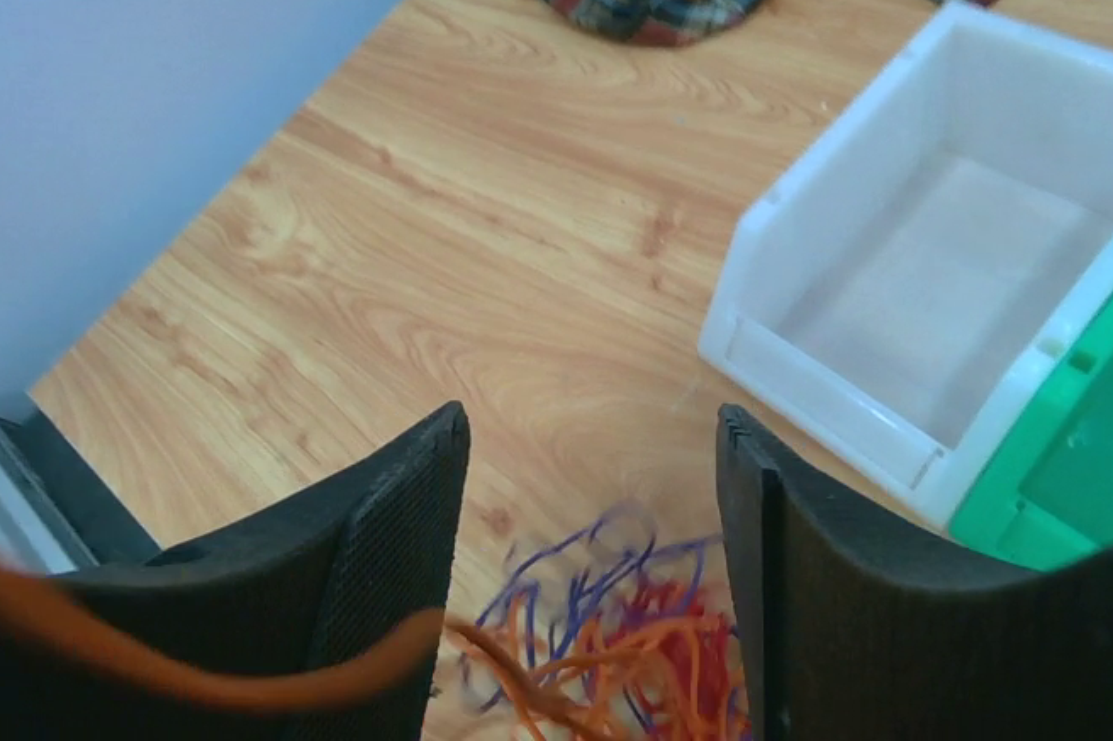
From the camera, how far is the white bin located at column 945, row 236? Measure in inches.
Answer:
13.5
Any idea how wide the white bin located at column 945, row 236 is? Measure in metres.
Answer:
0.120
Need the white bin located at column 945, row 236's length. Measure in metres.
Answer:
0.186
